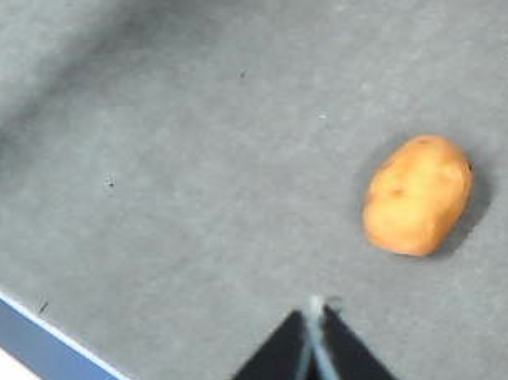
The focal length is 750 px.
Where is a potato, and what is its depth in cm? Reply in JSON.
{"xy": [422, 186], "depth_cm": 48.3}
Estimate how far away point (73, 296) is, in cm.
55.3
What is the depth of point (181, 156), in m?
0.604
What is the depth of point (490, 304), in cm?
48.9
